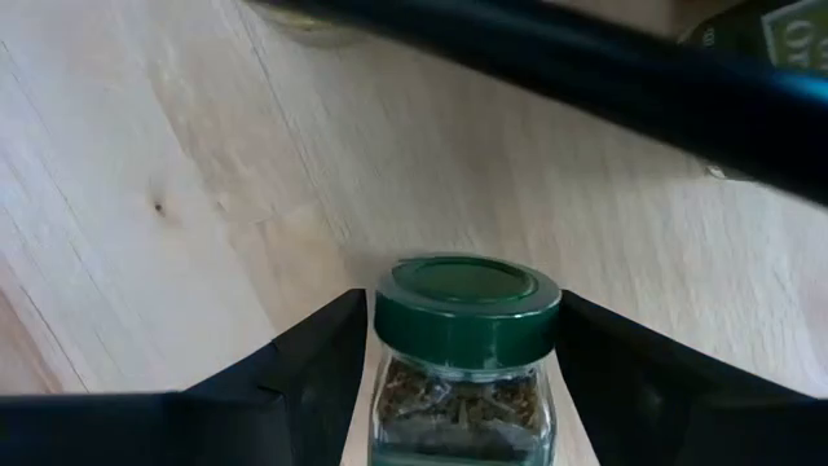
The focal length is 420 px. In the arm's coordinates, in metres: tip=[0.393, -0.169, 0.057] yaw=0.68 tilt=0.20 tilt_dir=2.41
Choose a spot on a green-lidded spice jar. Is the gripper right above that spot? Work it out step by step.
Green-lidded spice jar: at (466, 312)
Spot straight below the gripper: (459, 304)
Offset right in the picture ≈ 0.000 m
Offset up in the picture ≈ 0.006 m
Picture right, in the arm's axes = (cos(yaw), sin(yaw)) = (cos(0.68), sin(0.68)) = (0.778, 0.629)
Picture up, in the arm's axes = (-sin(yaw), cos(yaw)) = (-0.629, 0.778)
Move = offset right · picture right + offset up · picture up = 0.000 · (0.778, 0.629) + 0.006 · (-0.629, 0.778) = (-0.004, 0.005) m
Target = tip + move = (0.393, -0.169) + (-0.004, 0.005) = (0.389, -0.164) m
Distance to move = √((-0.004)² + 0.005²) = 0.006 m
Lined up (within 0.02 m)? 0.006 < 0.02, so yes
